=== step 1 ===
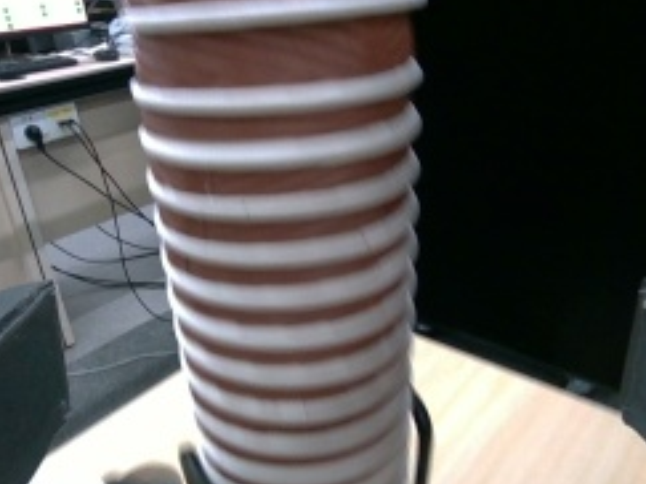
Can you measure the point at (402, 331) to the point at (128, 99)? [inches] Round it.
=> 61
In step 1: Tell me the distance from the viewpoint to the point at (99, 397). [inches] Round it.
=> 57
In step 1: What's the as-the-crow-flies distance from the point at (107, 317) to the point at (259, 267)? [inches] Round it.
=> 69
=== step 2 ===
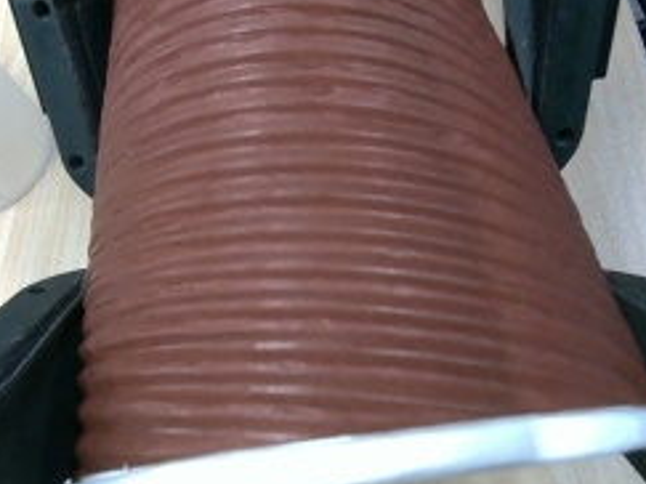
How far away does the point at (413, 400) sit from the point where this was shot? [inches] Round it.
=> 2
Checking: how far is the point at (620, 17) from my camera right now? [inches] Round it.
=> 8
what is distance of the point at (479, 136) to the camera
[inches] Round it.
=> 3
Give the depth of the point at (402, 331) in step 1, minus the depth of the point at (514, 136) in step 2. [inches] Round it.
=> 5
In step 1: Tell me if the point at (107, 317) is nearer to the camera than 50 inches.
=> no
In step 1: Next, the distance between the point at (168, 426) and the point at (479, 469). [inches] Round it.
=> 9
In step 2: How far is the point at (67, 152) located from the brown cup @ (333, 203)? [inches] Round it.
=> 3
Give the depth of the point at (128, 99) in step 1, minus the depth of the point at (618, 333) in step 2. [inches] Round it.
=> 59
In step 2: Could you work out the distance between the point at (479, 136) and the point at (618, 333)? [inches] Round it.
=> 1
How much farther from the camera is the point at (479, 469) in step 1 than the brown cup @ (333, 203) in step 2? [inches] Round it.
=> 12
